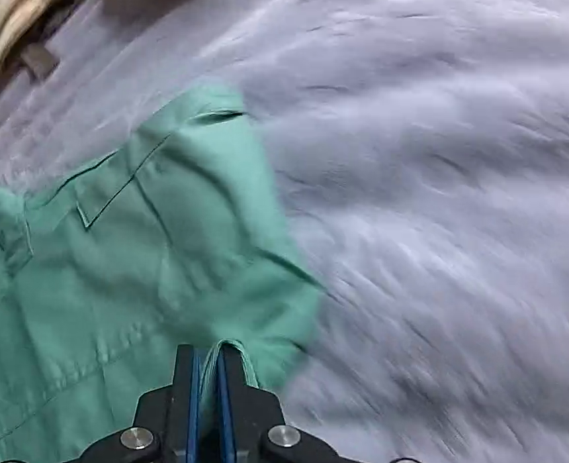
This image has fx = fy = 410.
| point (309, 162) ↔ point (463, 303) distance (cm) | 9.9 |
| Euclidean distance point (414, 271) to point (428, 202) (cm) | 3.3 |
| point (220, 232) depth (cm) | 18.7 |
| point (357, 315) distance to camera (cm) | 18.0 |
| depth at point (428, 202) (cm) | 18.3 |
